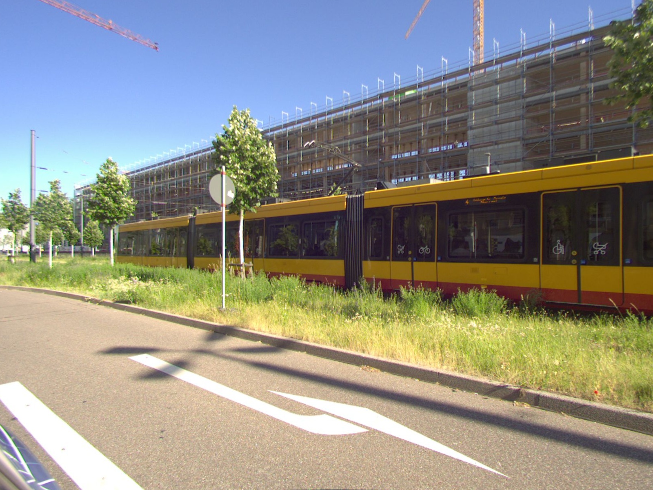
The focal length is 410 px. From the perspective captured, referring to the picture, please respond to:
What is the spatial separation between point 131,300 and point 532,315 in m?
9.32

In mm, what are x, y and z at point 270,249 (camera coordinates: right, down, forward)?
(-2416, 191, 17695)

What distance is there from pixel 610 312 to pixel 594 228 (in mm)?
1672

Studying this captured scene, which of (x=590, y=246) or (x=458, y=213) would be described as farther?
(x=458, y=213)

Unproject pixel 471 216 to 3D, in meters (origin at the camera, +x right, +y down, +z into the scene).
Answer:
(3.94, -0.75, 10.91)

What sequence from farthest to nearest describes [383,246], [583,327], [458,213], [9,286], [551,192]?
1. [9,286]
2. [383,246]
3. [458,213]
4. [551,192]
5. [583,327]

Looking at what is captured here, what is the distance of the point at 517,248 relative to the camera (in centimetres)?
973

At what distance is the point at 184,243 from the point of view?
2152 centimetres

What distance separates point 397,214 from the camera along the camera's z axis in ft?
38.5

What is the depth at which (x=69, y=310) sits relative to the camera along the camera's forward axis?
1023 centimetres

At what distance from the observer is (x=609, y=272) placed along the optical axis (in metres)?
7.99

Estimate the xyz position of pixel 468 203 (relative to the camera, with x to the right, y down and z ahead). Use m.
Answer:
(3.58, -1.00, 10.18)

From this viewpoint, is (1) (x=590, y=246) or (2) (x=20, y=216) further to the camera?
(2) (x=20, y=216)

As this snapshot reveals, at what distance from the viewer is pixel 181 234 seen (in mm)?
21678

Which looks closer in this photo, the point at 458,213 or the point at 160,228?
the point at 458,213

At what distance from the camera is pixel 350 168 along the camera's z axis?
53.1 metres

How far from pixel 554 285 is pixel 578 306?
1.96 ft

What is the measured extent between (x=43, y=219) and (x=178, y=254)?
9679mm

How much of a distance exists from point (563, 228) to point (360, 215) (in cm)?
565

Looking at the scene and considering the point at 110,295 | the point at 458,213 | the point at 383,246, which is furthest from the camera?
the point at 383,246

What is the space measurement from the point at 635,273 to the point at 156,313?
380 inches

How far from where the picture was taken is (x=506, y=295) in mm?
9448

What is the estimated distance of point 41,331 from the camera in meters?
7.59
